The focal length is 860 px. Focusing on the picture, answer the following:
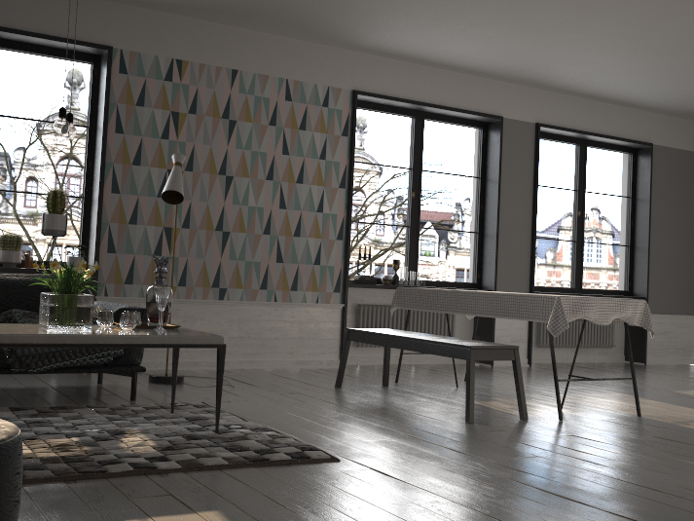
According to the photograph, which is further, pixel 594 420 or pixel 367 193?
pixel 367 193

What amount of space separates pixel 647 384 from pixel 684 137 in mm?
3940

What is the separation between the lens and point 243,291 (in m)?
7.61

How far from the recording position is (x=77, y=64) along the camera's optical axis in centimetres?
3708

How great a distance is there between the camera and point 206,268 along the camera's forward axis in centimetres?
744

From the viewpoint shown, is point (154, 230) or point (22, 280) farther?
point (154, 230)

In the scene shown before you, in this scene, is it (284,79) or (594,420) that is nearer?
(594,420)

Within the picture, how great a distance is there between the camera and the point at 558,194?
50.8m

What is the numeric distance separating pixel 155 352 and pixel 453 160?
1611 inches

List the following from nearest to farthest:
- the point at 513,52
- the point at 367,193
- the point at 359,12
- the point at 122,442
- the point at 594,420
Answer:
the point at 122,442 → the point at 594,420 → the point at 359,12 → the point at 513,52 → the point at 367,193

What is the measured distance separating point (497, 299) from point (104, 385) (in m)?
2.82

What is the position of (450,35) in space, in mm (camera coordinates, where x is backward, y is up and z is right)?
(-7462, 1967, 903)

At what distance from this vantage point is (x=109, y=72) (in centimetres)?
698

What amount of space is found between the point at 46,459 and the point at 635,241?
8241 mm

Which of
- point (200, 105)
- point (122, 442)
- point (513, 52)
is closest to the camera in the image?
point (122, 442)

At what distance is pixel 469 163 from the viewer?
47.6 m

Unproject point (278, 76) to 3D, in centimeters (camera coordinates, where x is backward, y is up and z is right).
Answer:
(-776, 167, -62)

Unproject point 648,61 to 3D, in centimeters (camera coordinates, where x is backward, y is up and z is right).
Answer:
(-797, 186, 283)

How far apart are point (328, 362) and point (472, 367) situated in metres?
2.94

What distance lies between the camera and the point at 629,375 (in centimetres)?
868

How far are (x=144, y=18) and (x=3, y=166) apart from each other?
3114 centimetres

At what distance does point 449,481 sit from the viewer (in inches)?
143

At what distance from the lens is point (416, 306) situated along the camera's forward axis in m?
6.78
